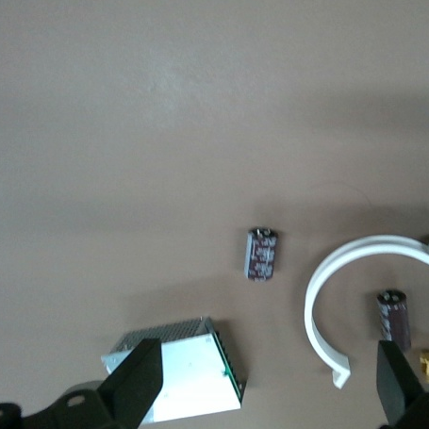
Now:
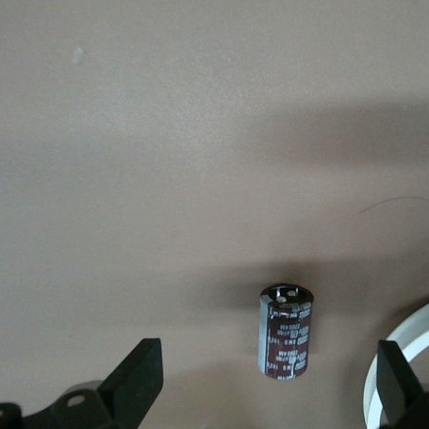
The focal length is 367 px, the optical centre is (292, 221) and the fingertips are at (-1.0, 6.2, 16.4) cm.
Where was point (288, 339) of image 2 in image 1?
[262, 257]
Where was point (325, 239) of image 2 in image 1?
[287, 203]
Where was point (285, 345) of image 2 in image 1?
[260, 260]
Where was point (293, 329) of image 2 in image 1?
[265, 251]
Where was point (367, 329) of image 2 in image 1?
[309, 258]
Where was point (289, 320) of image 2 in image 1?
[263, 246]
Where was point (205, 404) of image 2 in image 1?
[209, 300]
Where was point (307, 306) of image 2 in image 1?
[274, 240]
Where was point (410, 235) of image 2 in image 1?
[337, 204]
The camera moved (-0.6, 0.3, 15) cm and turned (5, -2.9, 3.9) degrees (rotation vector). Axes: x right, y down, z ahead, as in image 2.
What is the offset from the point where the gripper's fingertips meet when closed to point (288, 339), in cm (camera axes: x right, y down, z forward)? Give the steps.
Match in image 1: (262, 257)
Lens distortion: small
Without the rotation = (262, 257) rotated by (-5, 2.9, -3.9) degrees = (284, 291)
Shift in y = 291 − 339 = -48 px
Pixels from centre = 291 − 221 = 70 px
Depth = (focal length × move down − pixels from centre × move ahead) / shift = (367 × 0.3 − 70 × 15) / (-48) = (110.1 − 1050) / (-48) = -939.9 / (-48) = 19.6 cm
Right of the camera = (x − centre x) × depth / focal length = (288 − 292) × 19.6 / 367 = -0.2 cm
Down from the camera = (y − centre y) × depth / focal length = (339 − 221) × 19.6 / 367 = 6.3 cm
Offset = (right, down, depth) − fingertips = (-0.2, 6.3, 19.6) − (-1.0, 6.2, 16.4) = (0.8, 0.1, 3.2) cm
Would the fingertips close on that exact spot? no
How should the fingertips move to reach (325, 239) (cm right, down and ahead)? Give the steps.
Match in image 1: (287, 203)
Lens distortion: small
Without the rotation = (287, 203) rotated by (-5, 2.9, -3.9) degrees = (305, 235)
Shift in x = 305 − 325 = -20 px
Pixels from centre = 305 − 292 = 13 px
Depth = (focal length × move right − pixels from centre × move ahead) / shift = (367 × (-0.6) − 13 × 15) / (-20) = (-220.2 − 195) / (-20) = -415.2 / (-20) = 20.8 cm
Right of the camera = (x − centre x) × depth / focal length = (325 − 292) × 20.8 / 367 = 1.9 cm
Down from the camera = (y − centre y) × depth / focal length = (239 − 221) × 20.8 / 367 = 1.0 cm
Offset = (right, down, depth) − fingertips = (1.9, 1.0, 20.8) − (-1.0, 6.2, 16.4) = (2.9, -5.2, 4.4) cm
Would the fingertips close on that exact spot? no
